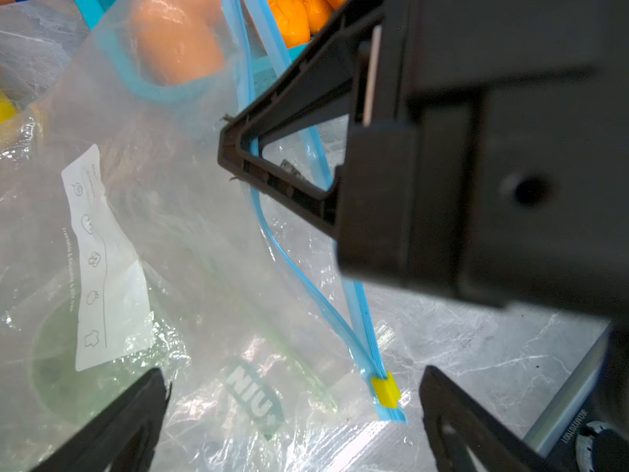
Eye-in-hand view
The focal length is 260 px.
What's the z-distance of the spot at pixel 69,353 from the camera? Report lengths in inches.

8.2 in.

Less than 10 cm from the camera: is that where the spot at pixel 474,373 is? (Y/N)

N.

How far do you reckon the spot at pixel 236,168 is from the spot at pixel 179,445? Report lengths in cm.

22.7 cm.

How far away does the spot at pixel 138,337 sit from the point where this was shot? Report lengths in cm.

22.3 cm.

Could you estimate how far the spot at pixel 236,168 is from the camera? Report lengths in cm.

10.2 cm.

